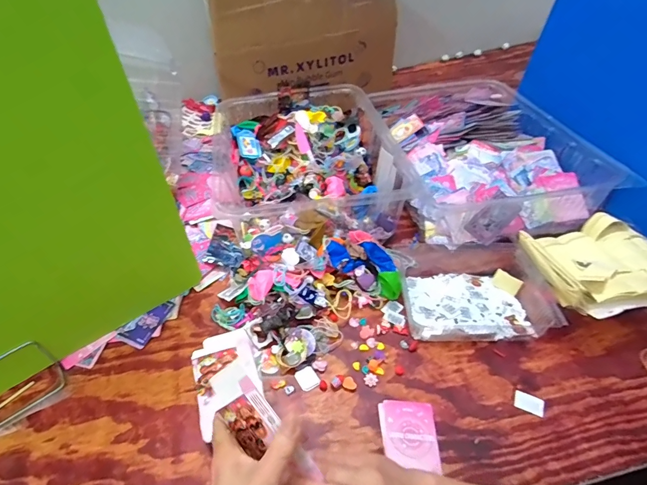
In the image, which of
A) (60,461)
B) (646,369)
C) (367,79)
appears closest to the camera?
(60,461)

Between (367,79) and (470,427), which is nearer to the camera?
(470,427)

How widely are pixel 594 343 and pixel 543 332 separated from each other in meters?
0.08

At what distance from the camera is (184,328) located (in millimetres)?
592

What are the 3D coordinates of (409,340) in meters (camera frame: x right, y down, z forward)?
(0.125, 0.147, 0.577)

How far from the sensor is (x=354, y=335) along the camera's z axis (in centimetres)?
58.5

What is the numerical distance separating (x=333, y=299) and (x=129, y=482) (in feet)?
1.24

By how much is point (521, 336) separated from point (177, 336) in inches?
20.53

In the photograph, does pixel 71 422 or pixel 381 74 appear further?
pixel 381 74

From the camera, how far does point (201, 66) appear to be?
4.051ft

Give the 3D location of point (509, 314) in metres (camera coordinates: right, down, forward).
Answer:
(0.281, 0.110, 0.605)

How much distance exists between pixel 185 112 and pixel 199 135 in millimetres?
159

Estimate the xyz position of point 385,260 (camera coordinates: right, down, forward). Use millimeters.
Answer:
(101, 30, 649)

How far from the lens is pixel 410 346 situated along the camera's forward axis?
22.49 inches

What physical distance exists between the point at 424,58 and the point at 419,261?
43.08 inches

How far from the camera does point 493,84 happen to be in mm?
922

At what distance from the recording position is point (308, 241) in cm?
65.6

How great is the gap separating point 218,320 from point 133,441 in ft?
0.66

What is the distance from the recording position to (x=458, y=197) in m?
0.71

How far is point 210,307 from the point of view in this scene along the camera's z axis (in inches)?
24.56

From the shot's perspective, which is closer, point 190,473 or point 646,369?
point 190,473

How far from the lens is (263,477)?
0.995 ft

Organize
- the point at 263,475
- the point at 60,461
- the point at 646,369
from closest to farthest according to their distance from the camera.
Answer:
the point at 263,475 < the point at 60,461 < the point at 646,369
